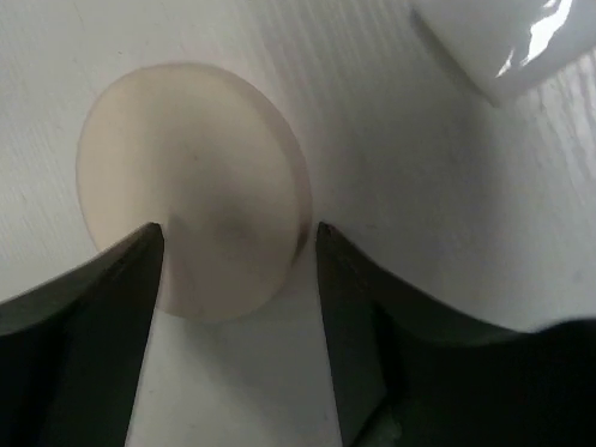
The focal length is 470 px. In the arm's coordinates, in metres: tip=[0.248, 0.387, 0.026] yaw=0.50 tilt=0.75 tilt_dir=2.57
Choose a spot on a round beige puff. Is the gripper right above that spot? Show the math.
Round beige puff: at (181, 175)
Where the gripper would land: (239, 234)
Error right in the picture ≈ -0.019 m
Error up in the picture ≈ 0.017 m
Picture right, in the arm's axes = (cos(yaw), sin(yaw)) = (cos(0.50), sin(0.50)) = (0.878, 0.479)
Picture up, in the arm's axes = (-sin(yaw), cos(yaw)) = (-0.479, 0.878)
Move = error right * picture right + error up * picture up = -0.019 * (0.878, 0.479) + 0.017 * (-0.479, 0.878) = (-0.025, 0.006) m
New position = tip + move = (0.248, 0.387) + (-0.025, 0.006) = (0.223, 0.393) m
Length of the move = sqrt((-0.025)^2 + 0.006^2) = 0.026 m
Lined up (within 0.02 m)? 0.026 >= 0.02, so no
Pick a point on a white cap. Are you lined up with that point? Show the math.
White cap: at (511, 19)
Where the gripper would land: (239, 234)
Error right in the picture ≈ 0.068 m
Error up in the picture ≈ 0.062 m
Picture right, in the arm's axes = (cos(yaw), sin(yaw)) = (cos(0.50), sin(0.50)) = (0.878, 0.479)
Picture up, in the arm's axes = (-sin(yaw), cos(yaw)) = (-0.479, 0.878)
Move = error right * picture right + error up * picture up = 0.068 * (0.878, 0.479) + 0.062 * (-0.479, 0.878) = (0.030, 0.087) m
New position = tip + move = (0.248, 0.387) + (0.030, 0.087) = (0.278, 0.474) m
Length of the move = sqrt(0.030^2 + 0.087^2) = 0.092 m
Lined up (within 0.02 m)? 0.092 >= 0.02, so no
